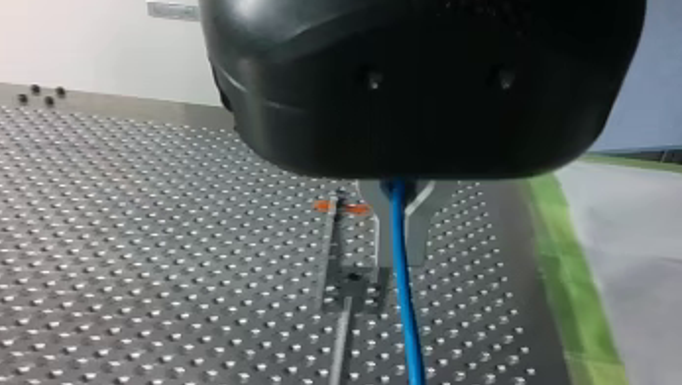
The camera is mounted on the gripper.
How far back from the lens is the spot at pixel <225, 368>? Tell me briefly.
The depth is 0.381m.
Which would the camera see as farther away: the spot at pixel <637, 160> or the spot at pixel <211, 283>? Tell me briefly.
I'd go with the spot at pixel <637, 160>.
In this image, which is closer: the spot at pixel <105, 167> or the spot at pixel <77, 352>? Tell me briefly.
It looks like the spot at pixel <77, 352> is nearer.
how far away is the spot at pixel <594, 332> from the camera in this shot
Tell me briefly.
That's 0.437m.
